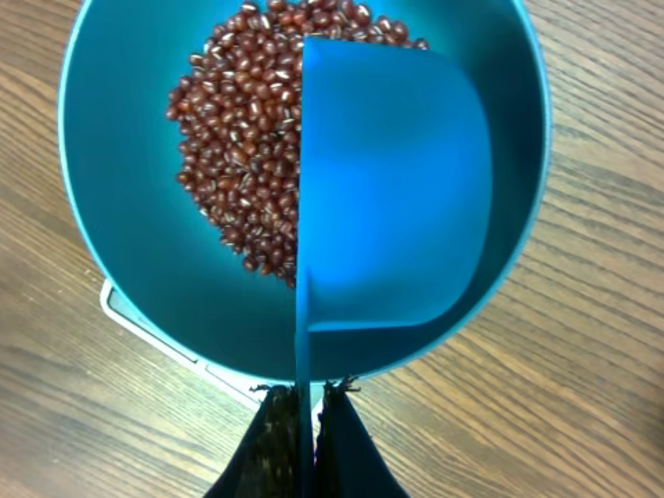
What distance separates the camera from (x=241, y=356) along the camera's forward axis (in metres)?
0.17

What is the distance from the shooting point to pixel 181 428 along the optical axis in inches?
11.78

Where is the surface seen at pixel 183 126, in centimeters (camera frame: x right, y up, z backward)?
(-6.7, 5.5, -20.0)

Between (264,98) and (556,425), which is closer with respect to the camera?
(264,98)

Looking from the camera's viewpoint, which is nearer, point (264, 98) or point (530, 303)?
point (264, 98)

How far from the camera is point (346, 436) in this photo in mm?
70

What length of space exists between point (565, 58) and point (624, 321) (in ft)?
0.46

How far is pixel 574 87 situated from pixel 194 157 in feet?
0.61

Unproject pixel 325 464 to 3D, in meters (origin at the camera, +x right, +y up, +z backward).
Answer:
(-0.001, -0.034, -0.070)

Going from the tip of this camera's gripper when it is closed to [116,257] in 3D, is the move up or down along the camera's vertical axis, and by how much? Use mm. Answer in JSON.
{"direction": "up", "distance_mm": 31}

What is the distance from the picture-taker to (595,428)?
25.4 centimetres

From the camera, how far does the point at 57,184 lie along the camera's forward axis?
0.28 m

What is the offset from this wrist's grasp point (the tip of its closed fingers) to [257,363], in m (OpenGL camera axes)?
(-0.026, -0.009, -0.076)

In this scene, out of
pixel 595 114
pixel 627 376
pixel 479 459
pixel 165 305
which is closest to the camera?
pixel 165 305

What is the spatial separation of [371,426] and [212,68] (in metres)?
0.22

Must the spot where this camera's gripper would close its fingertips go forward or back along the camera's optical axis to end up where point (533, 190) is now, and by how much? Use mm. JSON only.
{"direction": "forward", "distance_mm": 43}

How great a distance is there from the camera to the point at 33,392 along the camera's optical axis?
31.4cm

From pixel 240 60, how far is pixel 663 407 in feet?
0.92

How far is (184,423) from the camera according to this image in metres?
0.30

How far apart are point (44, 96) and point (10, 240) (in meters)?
0.10

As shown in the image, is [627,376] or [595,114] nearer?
[595,114]

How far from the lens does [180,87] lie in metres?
0.20

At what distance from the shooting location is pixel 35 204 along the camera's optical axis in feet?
0.93

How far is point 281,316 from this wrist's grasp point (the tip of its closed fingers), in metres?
0.11

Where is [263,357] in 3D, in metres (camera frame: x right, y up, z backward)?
(-0.027, -0.042, -0.174)

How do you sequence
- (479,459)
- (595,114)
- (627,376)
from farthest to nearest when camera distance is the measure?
1. (479,459)
2. (627,376)
3. (595,114)

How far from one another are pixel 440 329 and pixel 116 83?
0.500 ft
